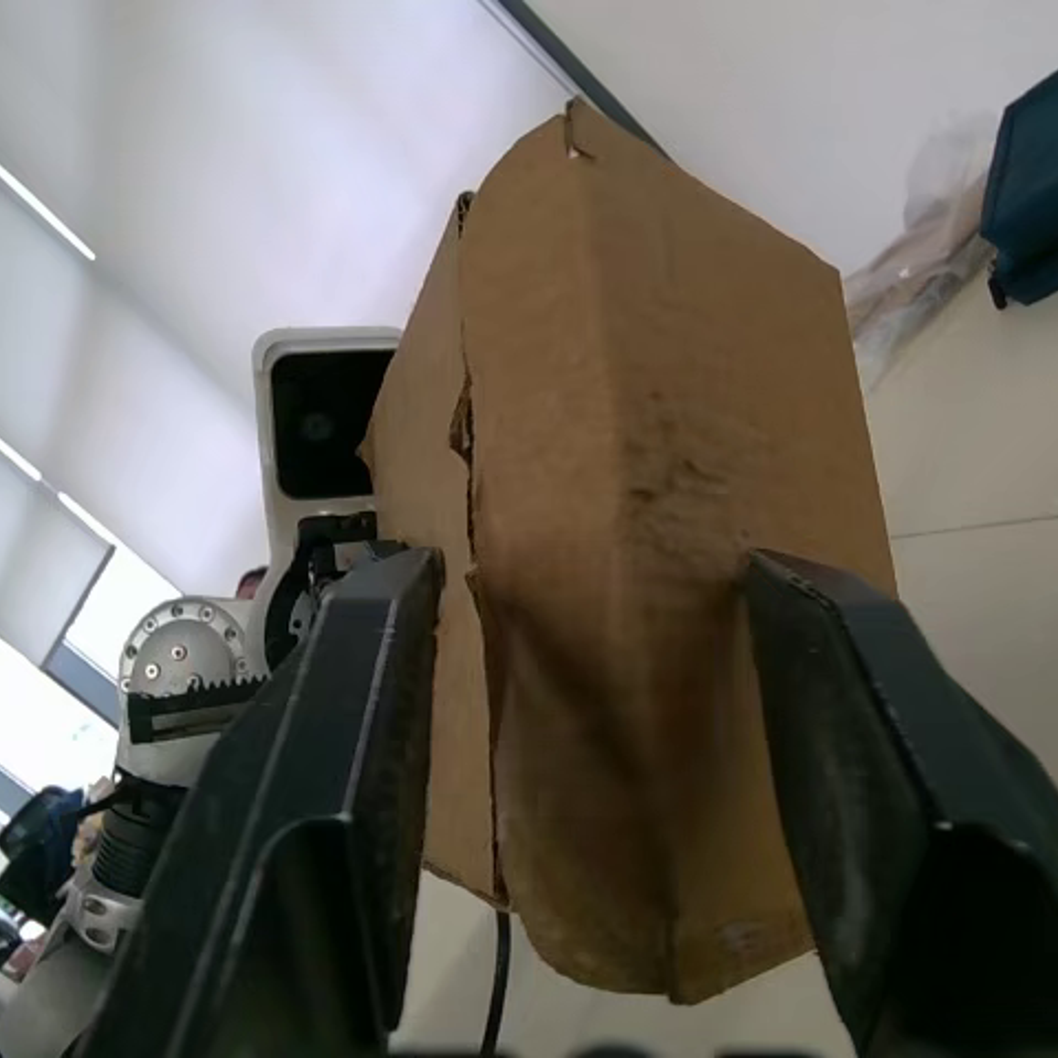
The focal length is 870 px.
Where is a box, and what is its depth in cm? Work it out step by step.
Location: (618, 406)
Opposite edges: (568, 110), (703, 997)
Apparent size = √((703 − 568)² + (997 − 110)²) = 897 px
Real size ≈ 10.0 cm
Distance = focal length × real size ÷ apparent size = 870 × 10.0 ÷ 897 = 9.7 cm
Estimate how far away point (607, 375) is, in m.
0.095
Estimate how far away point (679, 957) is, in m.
0.087
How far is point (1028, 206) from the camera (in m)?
0.496
